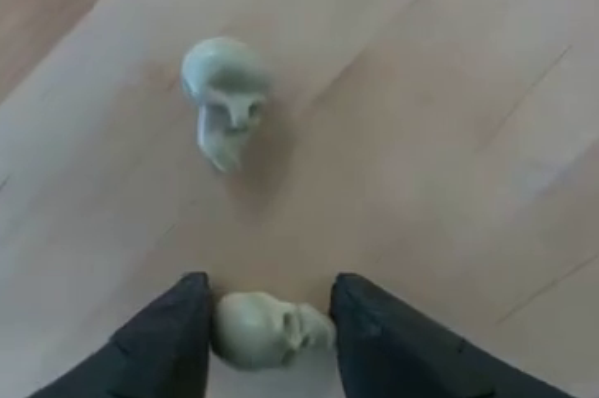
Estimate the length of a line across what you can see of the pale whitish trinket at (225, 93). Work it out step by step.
Physical span ≈ 2.4 cm
Edges: (225, 38), (225, 171)
Apparent span = 171 - 38 = 133 px
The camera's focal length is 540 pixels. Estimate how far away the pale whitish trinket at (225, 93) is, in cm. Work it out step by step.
Distance from the camera = focal length * physical span / apparent span = 540 * 2.4 / 133 = 9.7 cm
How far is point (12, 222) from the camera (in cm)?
10.8
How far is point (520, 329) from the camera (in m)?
0.105
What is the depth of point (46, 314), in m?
0.110
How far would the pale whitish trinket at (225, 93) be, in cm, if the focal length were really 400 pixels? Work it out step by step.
Distance from the camera = focal length * physical span / apparent span = 400 * 2.4 / 133 = 7.2 cm
